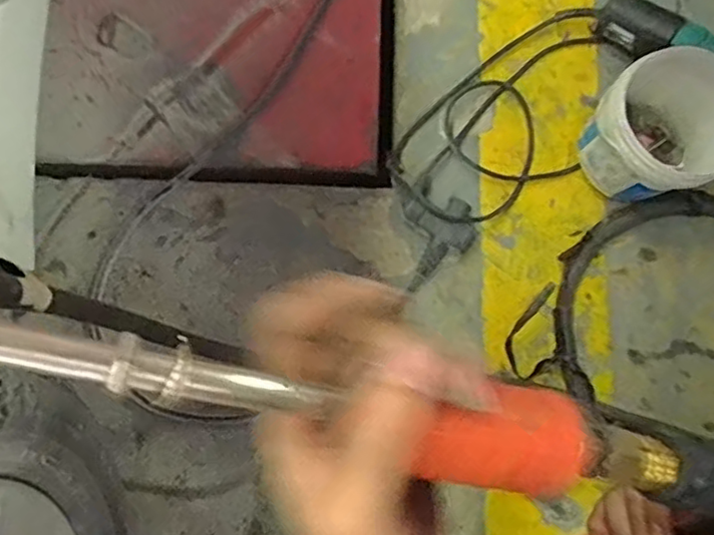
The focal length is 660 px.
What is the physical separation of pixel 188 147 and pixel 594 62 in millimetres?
523

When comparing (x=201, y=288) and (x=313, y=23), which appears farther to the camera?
(x=313, y=23)

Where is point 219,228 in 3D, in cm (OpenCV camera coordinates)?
(-16.5, -4.6, 78.2)

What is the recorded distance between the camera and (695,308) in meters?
0.792

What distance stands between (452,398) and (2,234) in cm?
35.2

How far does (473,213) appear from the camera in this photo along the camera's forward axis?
2.574 feet

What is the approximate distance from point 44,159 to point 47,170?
0.015m

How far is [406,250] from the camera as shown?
0.782m

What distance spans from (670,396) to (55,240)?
0.749m

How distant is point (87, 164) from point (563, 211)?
1.938 ft

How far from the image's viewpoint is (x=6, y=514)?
0.468 m

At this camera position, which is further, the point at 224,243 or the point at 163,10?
the point at 163,10

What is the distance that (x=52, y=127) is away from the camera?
32.54 inches

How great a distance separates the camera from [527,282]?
0.783 m

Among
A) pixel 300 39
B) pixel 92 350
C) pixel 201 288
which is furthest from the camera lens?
pixel 300 39

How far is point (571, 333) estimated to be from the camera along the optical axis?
77.2 cm

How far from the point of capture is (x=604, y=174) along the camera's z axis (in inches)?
30.02

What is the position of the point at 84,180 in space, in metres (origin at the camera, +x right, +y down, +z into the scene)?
(-0.337, -0.107, 0.809)

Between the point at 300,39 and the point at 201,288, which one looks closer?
the point at 201,288

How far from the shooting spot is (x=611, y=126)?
685mm

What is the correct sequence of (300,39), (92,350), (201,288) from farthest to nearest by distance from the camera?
(300,39), (201,288), (92,350)

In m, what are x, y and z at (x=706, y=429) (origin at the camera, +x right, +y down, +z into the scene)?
(0.404, 0.187, 0.763)

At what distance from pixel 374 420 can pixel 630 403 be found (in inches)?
24.35
